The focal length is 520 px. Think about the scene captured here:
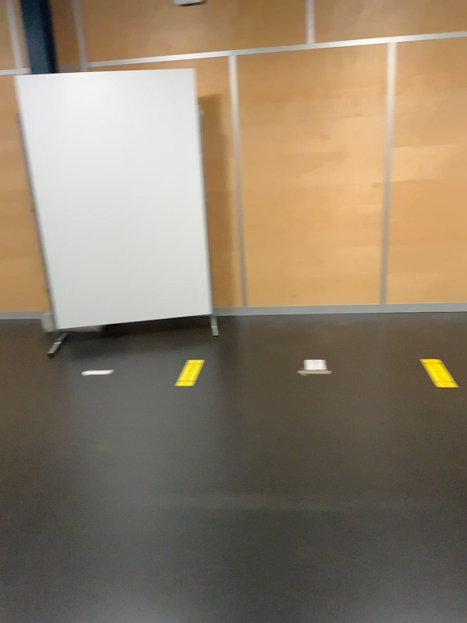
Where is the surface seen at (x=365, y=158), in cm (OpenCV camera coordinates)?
(102, -113, 399)

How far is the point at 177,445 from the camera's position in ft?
8.52

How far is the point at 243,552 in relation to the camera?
1891 mm

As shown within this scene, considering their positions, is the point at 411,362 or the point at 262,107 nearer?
the point at 411,362

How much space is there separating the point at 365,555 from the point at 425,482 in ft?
1.74

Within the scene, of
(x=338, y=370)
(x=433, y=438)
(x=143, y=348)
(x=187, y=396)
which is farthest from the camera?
(x=143, y=348)

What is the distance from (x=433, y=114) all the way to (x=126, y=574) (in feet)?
11.9

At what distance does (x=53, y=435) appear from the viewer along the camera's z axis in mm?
2744

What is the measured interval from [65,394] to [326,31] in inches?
124

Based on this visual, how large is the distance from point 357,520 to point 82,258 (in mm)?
2722

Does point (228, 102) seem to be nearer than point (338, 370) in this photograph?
No

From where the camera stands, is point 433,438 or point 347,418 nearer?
point 433,438

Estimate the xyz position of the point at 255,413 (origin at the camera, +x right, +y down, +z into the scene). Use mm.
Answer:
(127, 603, 2865)

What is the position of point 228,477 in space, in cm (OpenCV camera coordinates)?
(-2, 77, 233)

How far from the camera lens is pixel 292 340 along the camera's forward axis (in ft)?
12.6

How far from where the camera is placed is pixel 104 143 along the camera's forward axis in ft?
12.0

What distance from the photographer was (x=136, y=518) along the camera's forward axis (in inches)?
82.6

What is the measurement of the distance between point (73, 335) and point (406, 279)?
2.75 meters

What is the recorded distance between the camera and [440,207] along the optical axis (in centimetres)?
405

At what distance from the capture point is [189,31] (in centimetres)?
388

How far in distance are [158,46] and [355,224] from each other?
2041 mm

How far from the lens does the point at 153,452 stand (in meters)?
2.54

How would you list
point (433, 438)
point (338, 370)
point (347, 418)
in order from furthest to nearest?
point (338, 370) > point (347, 418) > point (433, 438)
